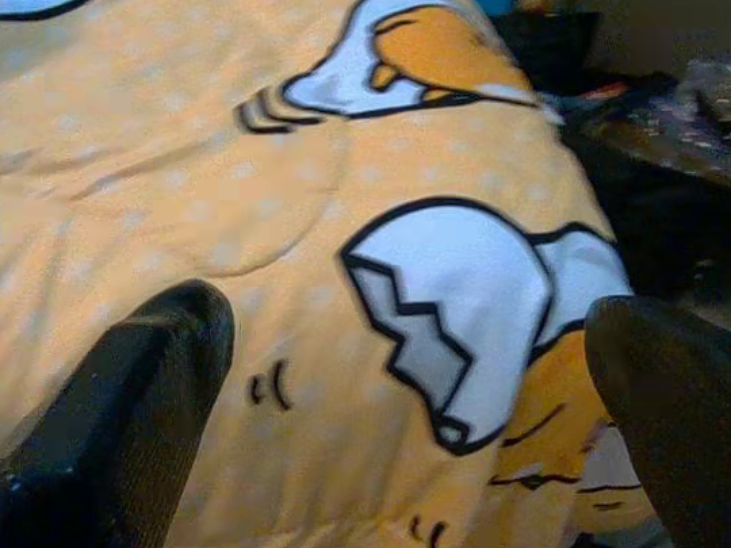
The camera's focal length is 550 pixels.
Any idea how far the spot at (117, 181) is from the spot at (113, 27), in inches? Around 4.3 in.
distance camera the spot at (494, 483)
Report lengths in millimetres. Around 256 mm.
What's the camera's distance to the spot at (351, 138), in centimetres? Around 24.8 cm.
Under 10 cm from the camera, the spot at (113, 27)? No.
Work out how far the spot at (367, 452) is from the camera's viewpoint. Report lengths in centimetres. Around 22.7 cm.
